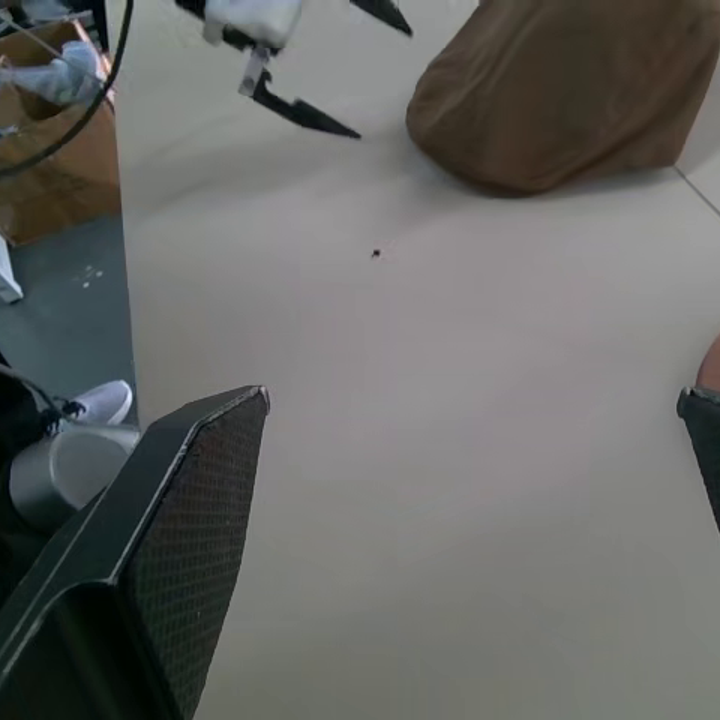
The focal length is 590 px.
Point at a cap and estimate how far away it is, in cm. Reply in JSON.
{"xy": [569, 84], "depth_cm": 39.0}
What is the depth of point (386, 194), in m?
0.420
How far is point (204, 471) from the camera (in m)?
0.074
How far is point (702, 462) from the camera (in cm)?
9.8
